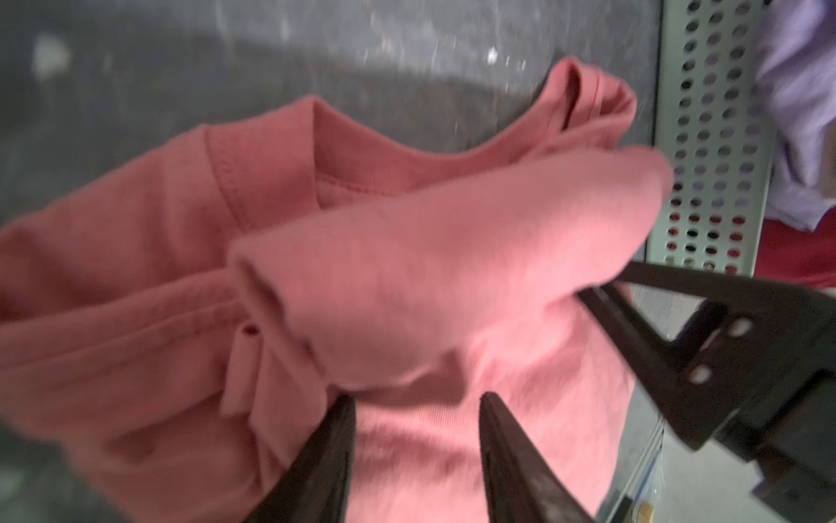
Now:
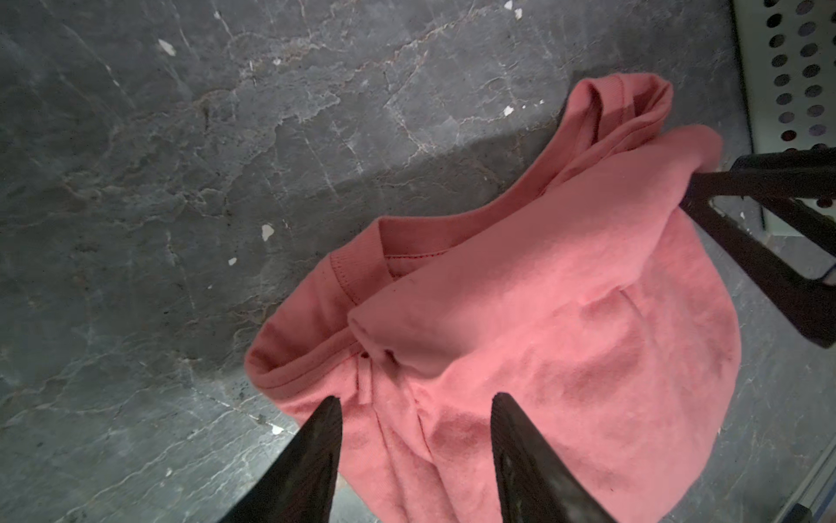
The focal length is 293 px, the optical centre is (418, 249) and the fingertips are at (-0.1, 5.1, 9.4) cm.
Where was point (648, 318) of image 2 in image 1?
[585, 325]
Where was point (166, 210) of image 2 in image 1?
out of view
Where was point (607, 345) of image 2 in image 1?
[553, 347]
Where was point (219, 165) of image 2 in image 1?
out of view
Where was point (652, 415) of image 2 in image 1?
[586, 427]
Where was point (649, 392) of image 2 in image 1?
[586, 400]
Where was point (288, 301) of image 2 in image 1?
[85, 192]
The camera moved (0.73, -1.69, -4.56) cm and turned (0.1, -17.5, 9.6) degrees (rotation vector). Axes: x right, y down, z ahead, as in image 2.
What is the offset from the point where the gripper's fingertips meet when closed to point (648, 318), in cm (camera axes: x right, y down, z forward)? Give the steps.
In image 1: (585, 325)
Lens distortion: small
Corrected for the turn = (585, 325) rotated by (-0.1, 17.5, -9.6) degrees = (749, 301)
Parallax in x = 749 − 648 = 101 px
Pixels from centre = 749 − 418 = 331 px
Depth = (focal length × move right − pixels from centre × move ahead) / parallax = (293 × 0.73 − 331 × (-4.56)) / 101 = (213.89 − (-1509.36)) / 101 = 1723.25 / 101 = 17.1 cm
Right of the camera ≈ 13.5 cm
Down from the camera ≈ 3.8 cm
Offset = (right, down, depth) − fingertips = (13.5, 3.8, 17.1) − (-0.1, 5.1, 9.4) = (13.6, -1.3, 7.7) cm
Between the fingers? no
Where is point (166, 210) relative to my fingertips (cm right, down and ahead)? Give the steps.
In image 1: out of view, so can't triangulate
Estimated depth ≈ 10.7 cm
Right of the camera = (x − centre x) × depth / focal length = (166 − 418) × 10.7 / 293 = -9.2 cm
Down from the camera = (y − centre y) × depth / focal length = (210 − 249) × 10.7 / 293 = -1.4 cm
Offset = (right, down, depth) − fingertips = (-9.2, -1.4, 10.7) − (-0.1, 5.1, 9.4) = (-9.1, -6.5, 1.3) cm
Between the fingers? no
